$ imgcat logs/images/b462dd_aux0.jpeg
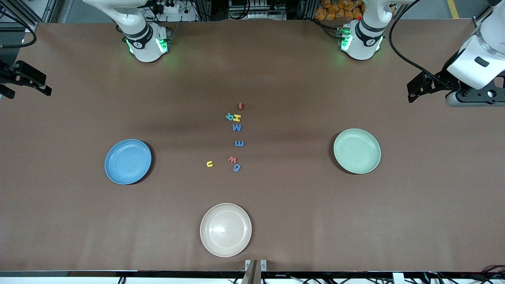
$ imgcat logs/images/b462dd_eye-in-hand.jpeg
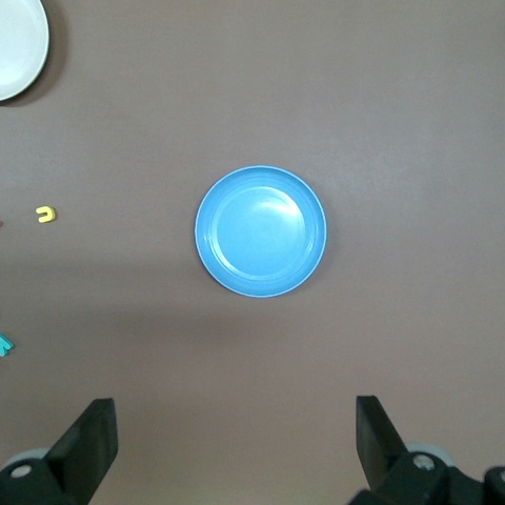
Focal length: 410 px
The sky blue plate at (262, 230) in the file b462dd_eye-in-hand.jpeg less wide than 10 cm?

No.

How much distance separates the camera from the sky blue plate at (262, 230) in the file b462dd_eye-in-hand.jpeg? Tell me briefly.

Approximately 62.9 cm.

